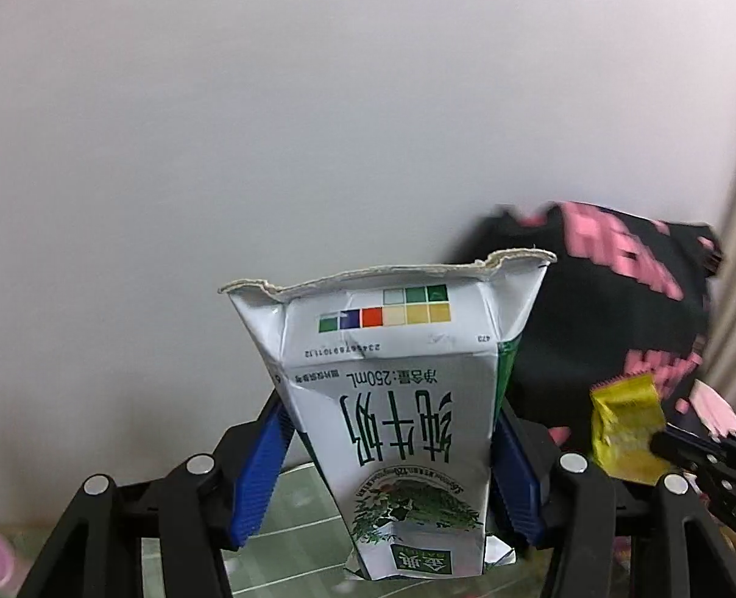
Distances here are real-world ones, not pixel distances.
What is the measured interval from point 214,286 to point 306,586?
0.27 metres

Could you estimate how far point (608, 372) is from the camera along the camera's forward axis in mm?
316

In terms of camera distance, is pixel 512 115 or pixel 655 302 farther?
pixel 655 302

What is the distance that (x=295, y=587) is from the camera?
0.26 m

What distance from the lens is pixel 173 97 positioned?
0.15m

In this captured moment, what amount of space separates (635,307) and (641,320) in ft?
0.07

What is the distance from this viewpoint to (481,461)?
92 millimetres

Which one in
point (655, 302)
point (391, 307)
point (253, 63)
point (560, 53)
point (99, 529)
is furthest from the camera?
point (655, 302)

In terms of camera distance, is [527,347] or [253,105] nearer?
[253,105]

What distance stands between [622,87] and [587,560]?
467 mm

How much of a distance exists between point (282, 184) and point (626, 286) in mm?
341

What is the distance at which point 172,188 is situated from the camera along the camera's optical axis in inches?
6.87

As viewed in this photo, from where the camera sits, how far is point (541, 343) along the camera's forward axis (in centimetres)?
29.2

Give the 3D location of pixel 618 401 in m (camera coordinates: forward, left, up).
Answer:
(0.216, -0.177, -0.073)

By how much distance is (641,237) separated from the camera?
389 mm

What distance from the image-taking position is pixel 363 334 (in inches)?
3.50

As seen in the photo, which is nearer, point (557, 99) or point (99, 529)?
point (99, 529)

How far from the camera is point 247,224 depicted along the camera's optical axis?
20.7 cm

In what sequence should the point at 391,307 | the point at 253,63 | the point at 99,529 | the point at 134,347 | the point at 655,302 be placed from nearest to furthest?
1. the point at 99,529
2. the point at 391,307
3. the point at 253,63
4. the point at 134,347
5. the point at 655,302

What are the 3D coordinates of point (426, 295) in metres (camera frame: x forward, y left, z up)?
(0.090, -0.014, 0.001)

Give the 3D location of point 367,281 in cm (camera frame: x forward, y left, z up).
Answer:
(9.4, 0.0, 0.4)

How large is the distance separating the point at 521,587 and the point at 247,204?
0.42m

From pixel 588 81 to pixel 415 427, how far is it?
37.2cm
